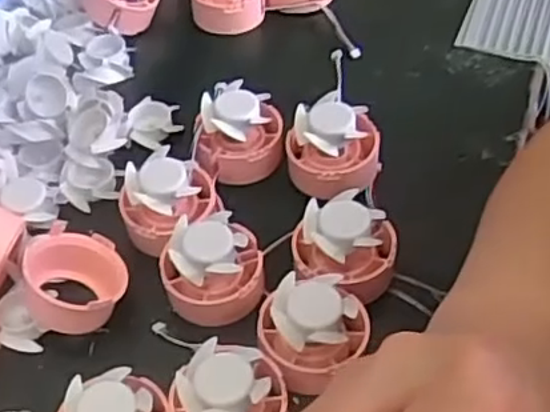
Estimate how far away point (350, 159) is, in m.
0.43
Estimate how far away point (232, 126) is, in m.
0.45
